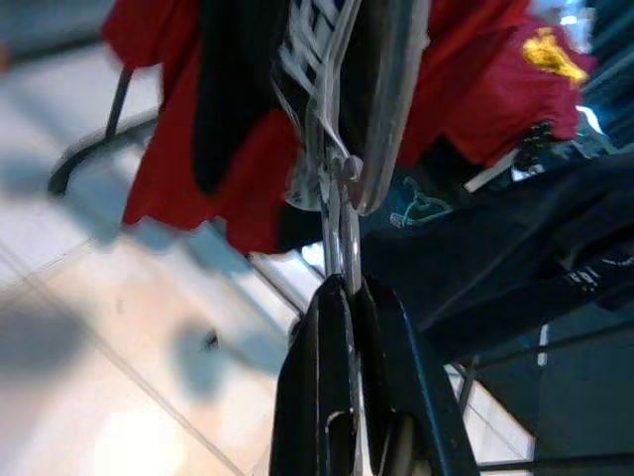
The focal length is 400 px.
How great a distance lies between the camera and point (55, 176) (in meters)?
0.72

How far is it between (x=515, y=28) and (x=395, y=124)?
0.48m

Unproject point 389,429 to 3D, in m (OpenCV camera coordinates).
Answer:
(0.012, 0.033, 0.066)

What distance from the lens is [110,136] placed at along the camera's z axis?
2.367 feet

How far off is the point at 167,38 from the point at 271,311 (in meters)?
0.69

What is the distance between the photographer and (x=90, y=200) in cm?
88.5

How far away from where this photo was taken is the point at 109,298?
0.82 metres

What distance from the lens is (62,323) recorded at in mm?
755

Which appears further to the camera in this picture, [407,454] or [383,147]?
[383,147]

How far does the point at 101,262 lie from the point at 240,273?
0.30 metres

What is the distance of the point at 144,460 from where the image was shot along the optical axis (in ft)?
2.36

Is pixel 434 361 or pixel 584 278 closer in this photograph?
pixel 434 361

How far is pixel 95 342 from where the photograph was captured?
0.77 metres

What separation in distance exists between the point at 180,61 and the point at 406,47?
41.5 centimetres

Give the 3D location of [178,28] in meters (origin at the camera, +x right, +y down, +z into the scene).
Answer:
(-0.138, -0.205, 0.404)

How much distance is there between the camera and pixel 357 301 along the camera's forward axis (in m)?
0.09

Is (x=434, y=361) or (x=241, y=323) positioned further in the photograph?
(x=241, y=323)
